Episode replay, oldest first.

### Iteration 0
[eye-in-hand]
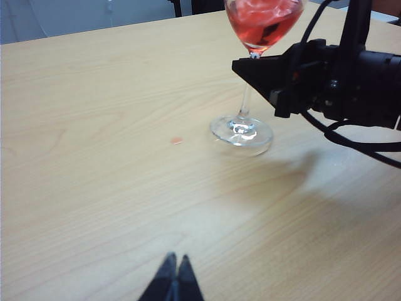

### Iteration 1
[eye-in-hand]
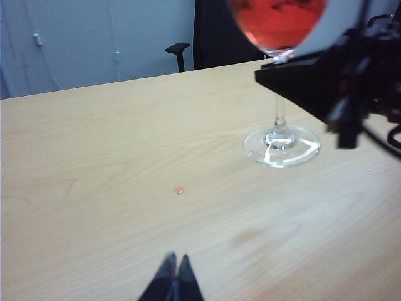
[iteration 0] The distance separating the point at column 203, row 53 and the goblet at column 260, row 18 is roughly twelve inches.
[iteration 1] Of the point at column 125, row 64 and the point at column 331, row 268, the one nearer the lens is the point at column 331, row 268.
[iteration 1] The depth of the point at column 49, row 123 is twenty inches.
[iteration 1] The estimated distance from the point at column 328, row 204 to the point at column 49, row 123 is eighteen inches.
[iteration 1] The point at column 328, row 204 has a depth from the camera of thirteen inches.
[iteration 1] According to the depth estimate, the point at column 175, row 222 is twelve inches from the camera.
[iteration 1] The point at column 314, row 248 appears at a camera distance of eleven inches.
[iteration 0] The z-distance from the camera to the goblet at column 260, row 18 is ten inches.
